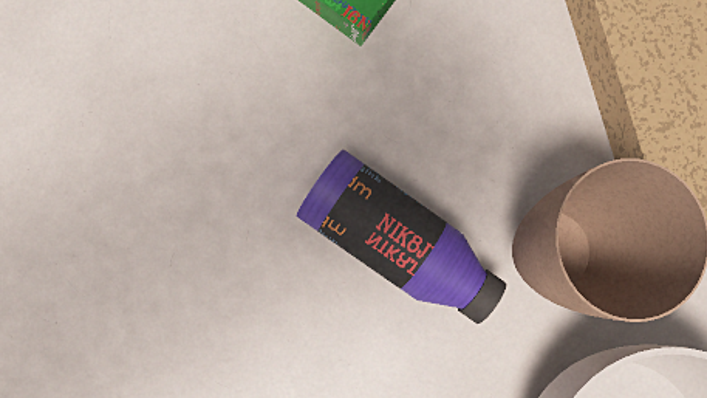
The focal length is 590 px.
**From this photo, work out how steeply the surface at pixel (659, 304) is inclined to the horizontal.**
approximately 89°

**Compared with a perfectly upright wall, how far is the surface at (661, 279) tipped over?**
approximately 3°

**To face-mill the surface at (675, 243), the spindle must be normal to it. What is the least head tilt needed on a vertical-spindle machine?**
approximately 88°

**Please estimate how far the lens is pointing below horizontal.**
approximately 81°

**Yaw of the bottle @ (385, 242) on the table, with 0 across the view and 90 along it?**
approximately 35°

